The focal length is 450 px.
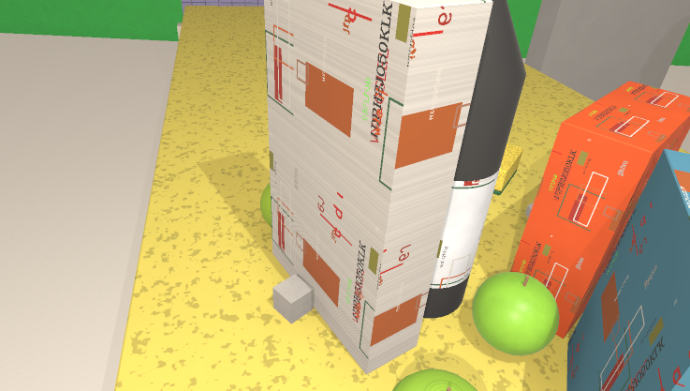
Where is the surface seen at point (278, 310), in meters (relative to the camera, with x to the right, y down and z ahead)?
(-0.063, 0.109, 0.430)

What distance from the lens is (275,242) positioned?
0.48 m

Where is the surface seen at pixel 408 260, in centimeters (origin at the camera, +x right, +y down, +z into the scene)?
(4.6, 4.7, 32.9)

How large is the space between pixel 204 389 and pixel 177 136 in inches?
18.23

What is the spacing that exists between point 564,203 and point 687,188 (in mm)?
114

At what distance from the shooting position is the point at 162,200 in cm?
57.1

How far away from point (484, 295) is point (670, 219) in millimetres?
164

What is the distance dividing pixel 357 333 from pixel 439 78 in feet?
0.72

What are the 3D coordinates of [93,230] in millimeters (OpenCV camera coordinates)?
(-928, 128, 1656)

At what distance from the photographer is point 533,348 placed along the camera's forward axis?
0.38m

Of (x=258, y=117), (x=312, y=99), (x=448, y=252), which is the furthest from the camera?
(x=258, y=117)

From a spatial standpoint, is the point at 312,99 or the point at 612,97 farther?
the point at 612,97

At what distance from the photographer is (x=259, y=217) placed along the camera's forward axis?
21.80 inches

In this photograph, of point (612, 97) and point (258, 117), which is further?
point (258, 117)

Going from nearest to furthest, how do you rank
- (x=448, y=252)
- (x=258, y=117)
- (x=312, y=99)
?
(x=312, y=99) < (x=448, y=252) < (x=258, y=117)

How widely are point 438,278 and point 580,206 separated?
13.2 cm

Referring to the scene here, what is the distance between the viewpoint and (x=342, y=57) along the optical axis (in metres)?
0.28

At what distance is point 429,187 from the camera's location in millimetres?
299

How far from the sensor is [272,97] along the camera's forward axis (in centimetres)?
38.8

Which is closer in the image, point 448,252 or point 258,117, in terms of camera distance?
point 448,252

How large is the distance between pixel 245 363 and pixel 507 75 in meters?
0.31

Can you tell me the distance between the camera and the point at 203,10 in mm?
1471

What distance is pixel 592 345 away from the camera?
34.6 cm
